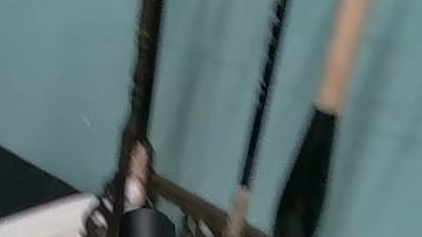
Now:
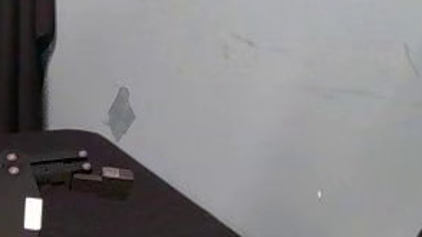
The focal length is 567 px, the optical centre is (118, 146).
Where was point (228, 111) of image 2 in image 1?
[16, 61]
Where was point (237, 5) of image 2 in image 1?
out of view
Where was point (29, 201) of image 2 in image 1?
out of view
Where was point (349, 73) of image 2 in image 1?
[97, 23]
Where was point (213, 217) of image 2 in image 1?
[11, 152]
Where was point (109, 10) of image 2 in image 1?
out of view
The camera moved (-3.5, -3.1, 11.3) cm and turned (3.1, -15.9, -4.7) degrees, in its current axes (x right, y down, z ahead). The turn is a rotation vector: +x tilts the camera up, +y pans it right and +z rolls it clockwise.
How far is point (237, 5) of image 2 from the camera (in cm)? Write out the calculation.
Match in image 1: out of view, so can't triangulate
Estimated depth ≈ 53.0 cm
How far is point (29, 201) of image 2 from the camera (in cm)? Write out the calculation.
Match in image 1: out of view, so can't triangulate
Estimated depth ≈ 27.7 cm
